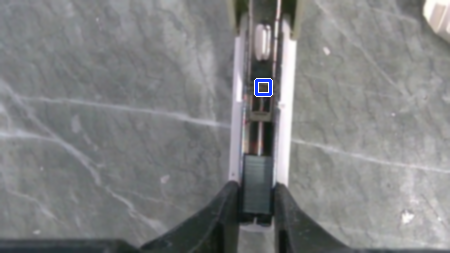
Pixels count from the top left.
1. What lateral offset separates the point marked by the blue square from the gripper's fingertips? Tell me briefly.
Should be 3 millimeters to the right.
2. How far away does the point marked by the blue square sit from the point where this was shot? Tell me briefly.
I'd say 130 millimeters.
